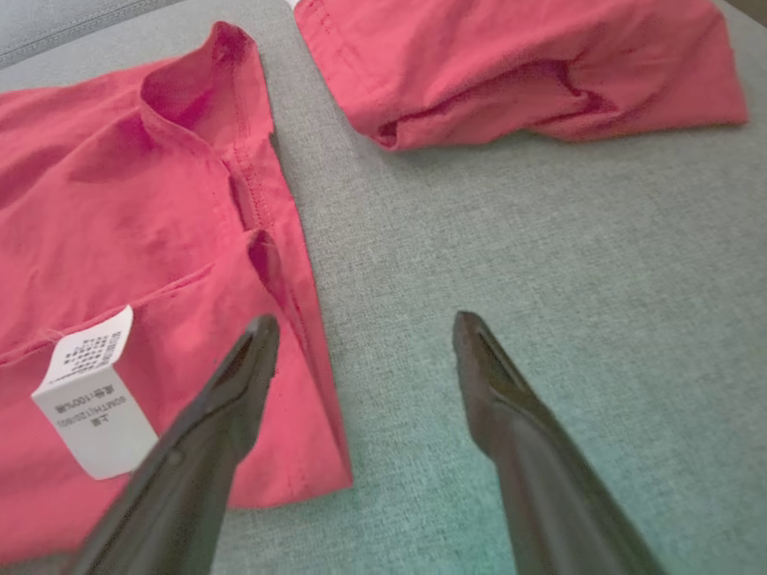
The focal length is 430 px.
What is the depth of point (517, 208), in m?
0.17
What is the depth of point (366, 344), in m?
0.15
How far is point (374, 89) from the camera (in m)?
0.17
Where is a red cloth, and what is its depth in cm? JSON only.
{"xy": [482, 39], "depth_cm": 16.3}
